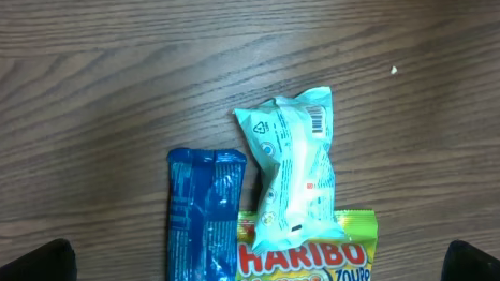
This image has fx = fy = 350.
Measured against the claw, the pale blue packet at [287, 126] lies right.
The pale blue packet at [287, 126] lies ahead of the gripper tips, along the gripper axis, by 17.0 cm.
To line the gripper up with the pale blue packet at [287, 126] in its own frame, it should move 2.6 cm right and 3.7 cm down.
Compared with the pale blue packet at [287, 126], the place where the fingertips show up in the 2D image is lower.
